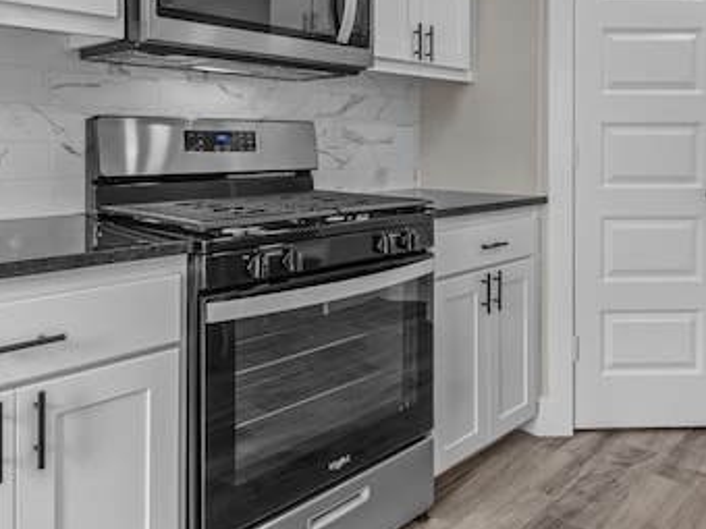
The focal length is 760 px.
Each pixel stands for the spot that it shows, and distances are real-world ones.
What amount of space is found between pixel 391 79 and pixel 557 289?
43.5 inches

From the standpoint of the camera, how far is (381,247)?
2.07m

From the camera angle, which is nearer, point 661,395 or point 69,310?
point 69,310

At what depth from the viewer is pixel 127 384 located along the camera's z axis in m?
1.62

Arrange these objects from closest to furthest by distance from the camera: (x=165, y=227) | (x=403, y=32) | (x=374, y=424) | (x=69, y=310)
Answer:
(x=69, y=310) → (x=165, y=227) → (x=374, y=424) → (x=403, y=32)

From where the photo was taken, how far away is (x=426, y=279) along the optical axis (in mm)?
2284

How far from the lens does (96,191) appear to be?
215cm

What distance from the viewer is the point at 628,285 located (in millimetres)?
3007

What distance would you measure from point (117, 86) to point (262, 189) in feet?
1.83

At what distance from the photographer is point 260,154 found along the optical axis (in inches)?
98.5

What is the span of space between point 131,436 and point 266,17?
3.81 ft

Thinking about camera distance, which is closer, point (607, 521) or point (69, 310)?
point (69, 310)

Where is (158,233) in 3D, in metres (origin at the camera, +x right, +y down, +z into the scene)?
(-0.44, -0.07, 1.78)

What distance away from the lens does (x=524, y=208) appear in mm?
2851

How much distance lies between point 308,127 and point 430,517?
1360mm

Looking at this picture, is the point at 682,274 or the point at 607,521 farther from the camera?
the point at 682,274

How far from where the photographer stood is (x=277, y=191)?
101 inches

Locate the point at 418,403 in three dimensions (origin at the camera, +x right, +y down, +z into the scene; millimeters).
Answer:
(200, 416, 2314)

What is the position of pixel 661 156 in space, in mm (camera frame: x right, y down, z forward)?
(1226, -429, 2933)

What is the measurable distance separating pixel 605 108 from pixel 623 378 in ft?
3.57

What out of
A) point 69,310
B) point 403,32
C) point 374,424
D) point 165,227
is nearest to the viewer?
point 69,310

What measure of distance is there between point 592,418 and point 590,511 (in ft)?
2.22

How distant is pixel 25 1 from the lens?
1.69 m
